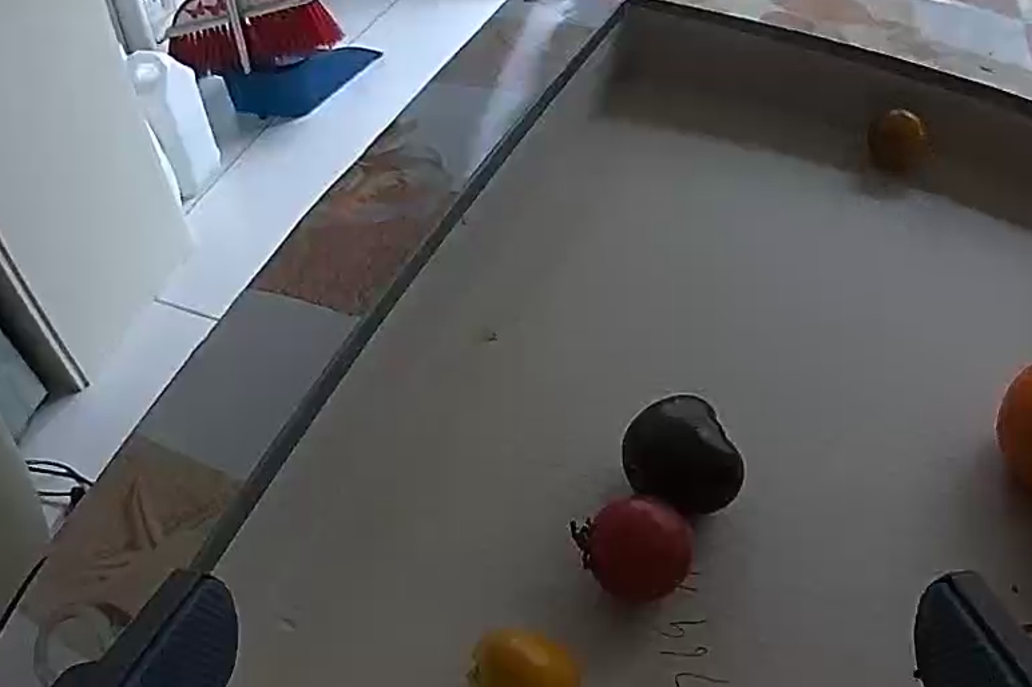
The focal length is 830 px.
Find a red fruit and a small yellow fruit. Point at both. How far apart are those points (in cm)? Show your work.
Red fruit: at (636, 544), depth ≈ 16.3 cm
Small yellow fruit: at (526, 676), depth ≈ 14.3 cm
Offset in the image plane ≈ 3.0 cm
Depth offset = 16.3 - 14.3 = 2.0 cm
Straight-line distance = √(offset in the image plane² + depth offset²) = √(3.0² + 2.0²) = 3.6 cm
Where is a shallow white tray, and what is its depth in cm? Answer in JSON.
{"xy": [689, 225], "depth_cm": 25.4}
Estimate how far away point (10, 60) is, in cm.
64.6
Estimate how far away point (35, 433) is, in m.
0.843
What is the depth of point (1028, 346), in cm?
22.3
